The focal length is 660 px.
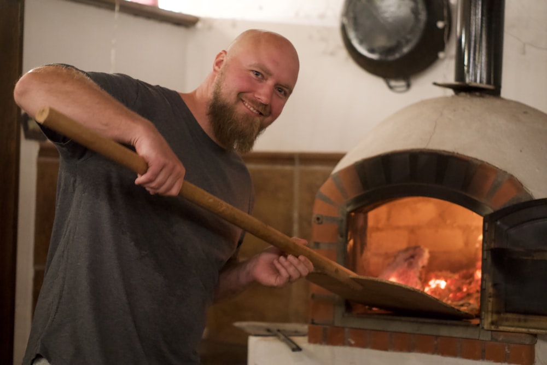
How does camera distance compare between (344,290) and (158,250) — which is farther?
(344,290)

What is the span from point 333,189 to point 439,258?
0.62 meters

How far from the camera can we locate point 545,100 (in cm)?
312

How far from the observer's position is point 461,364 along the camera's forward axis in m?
2.42

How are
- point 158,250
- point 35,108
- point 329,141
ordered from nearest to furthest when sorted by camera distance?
point 35,108 → point 158,250 → point 329,141

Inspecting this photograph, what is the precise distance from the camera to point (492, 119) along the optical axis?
2.58m

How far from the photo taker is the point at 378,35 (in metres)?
3.23

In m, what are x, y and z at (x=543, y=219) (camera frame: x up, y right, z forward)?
(-0.13, 0.94, 2.30)

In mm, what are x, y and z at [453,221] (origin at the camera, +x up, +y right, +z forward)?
(-174, 794, 2930)

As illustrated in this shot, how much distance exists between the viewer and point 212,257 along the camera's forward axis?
1638 mm

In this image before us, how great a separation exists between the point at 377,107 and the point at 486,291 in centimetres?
134

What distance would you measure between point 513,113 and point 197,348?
1.64 metres

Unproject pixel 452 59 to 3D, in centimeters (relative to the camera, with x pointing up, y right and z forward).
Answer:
(60, 88, 327)

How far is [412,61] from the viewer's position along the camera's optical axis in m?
3.22

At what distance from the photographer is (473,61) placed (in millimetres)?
2744

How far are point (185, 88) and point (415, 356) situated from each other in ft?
6.73

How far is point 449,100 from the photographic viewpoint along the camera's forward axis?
2.72 meters

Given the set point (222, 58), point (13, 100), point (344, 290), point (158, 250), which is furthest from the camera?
point (13, 100)

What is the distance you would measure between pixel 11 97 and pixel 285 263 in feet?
5.98

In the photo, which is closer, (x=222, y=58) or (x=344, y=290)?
(x=222, y=58)

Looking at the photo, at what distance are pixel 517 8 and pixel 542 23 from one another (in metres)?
0.14

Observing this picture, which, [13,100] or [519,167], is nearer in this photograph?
[519,167]

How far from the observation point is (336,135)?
353 cm
